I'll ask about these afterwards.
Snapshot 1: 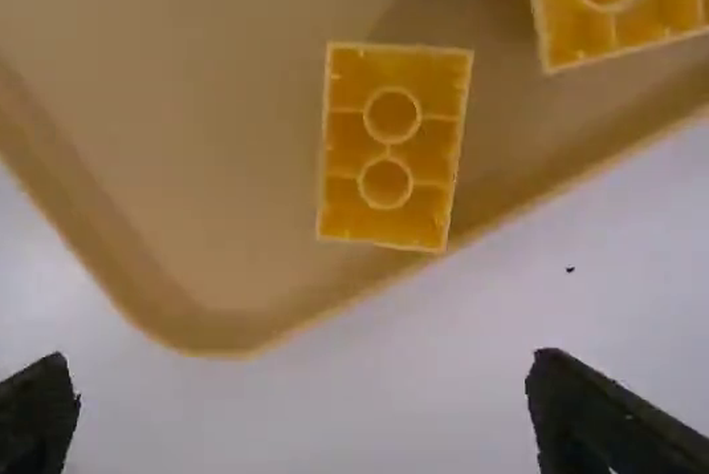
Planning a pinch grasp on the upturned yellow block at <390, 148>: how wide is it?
0.033 metres
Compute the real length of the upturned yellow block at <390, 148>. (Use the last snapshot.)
Around 0.048 metres long.
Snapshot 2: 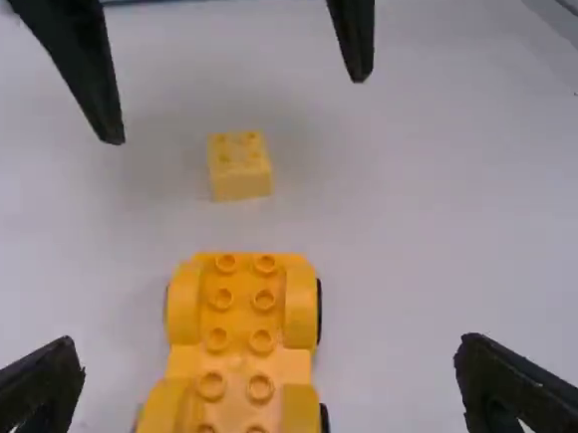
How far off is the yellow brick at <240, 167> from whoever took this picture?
Estimated at 0.204 metres.
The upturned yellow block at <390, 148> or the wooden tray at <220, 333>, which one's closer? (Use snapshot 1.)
The nearer one is the upturned yellow block.
